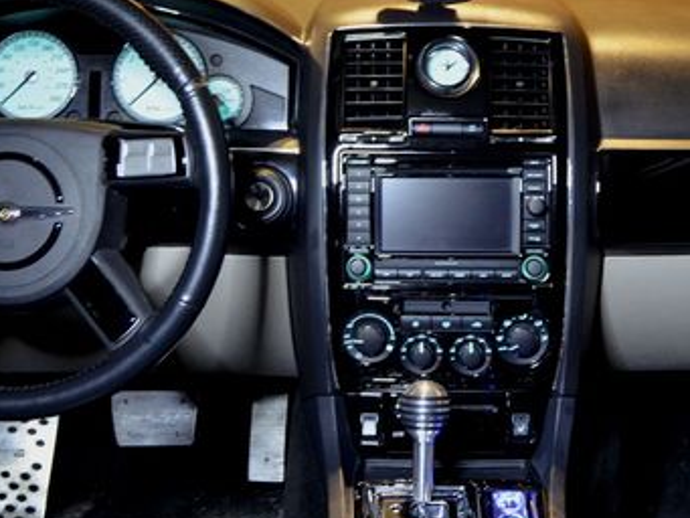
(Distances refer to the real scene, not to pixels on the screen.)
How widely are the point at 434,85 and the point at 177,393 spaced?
1272 millimetres

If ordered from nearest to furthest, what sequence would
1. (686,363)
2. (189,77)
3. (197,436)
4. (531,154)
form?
(189,77) → (531,154) → (686,363) → (197,436)

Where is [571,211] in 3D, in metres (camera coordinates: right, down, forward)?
(0.35, -0.07, 1.83)

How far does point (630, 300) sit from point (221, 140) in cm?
90

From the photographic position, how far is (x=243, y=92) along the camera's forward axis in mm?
1945

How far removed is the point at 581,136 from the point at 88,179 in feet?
2.49

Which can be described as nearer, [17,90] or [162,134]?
[162,134]

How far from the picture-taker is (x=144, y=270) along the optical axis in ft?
6.81

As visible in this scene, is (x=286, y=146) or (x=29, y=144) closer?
(x=29, y=144)

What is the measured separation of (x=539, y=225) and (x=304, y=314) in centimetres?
41

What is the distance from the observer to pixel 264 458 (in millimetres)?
2803

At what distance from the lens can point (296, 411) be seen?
276cm

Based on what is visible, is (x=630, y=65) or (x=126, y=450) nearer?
(x=630, y=65)

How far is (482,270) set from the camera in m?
1.85

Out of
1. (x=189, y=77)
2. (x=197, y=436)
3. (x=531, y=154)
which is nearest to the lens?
(x=189, y=77)

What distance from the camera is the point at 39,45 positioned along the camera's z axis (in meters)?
1.93

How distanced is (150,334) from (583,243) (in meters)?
0.72

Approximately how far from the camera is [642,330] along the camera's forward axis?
2139 mm

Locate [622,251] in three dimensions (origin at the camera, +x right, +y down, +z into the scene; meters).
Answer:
(0.47, -0.01, 2.00)

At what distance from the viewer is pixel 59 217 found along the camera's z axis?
5.06 ft

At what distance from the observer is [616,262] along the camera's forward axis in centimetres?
202

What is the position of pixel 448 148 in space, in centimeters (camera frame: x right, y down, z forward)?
(16, -17, 181)

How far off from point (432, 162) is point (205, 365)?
671mm
